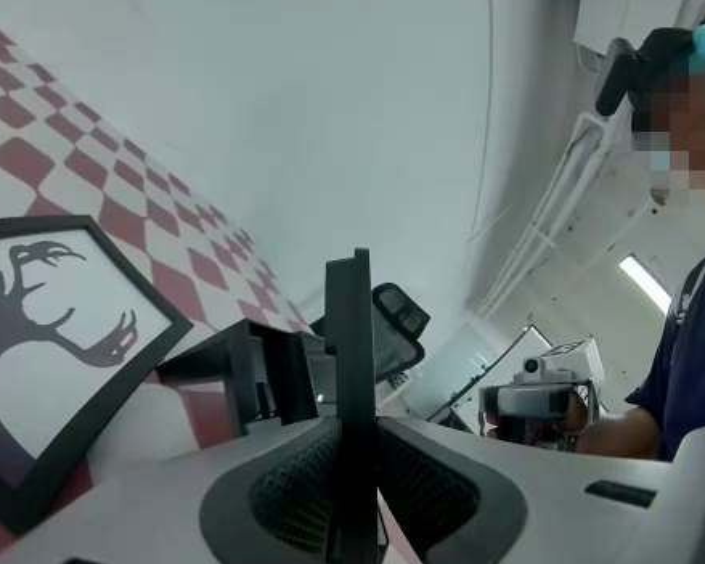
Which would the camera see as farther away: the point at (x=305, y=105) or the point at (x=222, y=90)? point at (x=305, y=105)
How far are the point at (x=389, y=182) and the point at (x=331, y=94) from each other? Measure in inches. 20.0
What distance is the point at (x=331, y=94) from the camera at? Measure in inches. 25.4
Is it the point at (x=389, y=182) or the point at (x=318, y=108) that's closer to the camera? point at (x=318, y=108)
